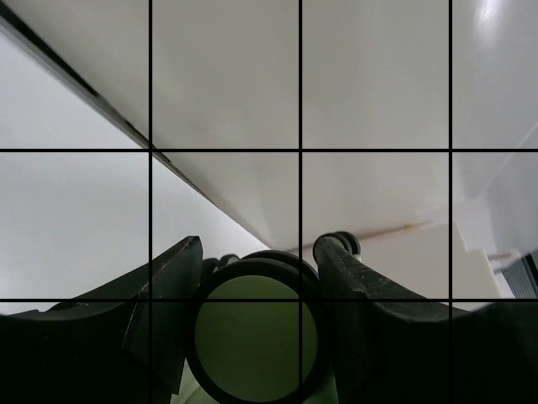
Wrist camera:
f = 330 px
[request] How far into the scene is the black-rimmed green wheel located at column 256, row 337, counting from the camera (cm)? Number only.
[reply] 10.6
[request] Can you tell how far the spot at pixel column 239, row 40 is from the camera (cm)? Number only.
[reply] 29.3
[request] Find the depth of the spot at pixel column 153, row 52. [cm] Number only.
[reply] 30.1
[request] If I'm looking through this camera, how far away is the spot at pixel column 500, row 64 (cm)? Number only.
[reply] 36.5
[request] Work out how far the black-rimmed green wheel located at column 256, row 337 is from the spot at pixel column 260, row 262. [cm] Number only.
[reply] 2.4
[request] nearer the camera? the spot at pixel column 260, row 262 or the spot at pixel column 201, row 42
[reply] spot at pixel column 260, row 262
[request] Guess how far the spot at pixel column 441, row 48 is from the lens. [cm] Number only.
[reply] 32.6
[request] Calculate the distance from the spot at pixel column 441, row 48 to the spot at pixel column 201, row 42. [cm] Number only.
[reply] 23.7
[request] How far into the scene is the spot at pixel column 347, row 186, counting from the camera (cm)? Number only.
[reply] 58.2
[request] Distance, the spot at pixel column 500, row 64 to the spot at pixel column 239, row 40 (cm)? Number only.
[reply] 29.7
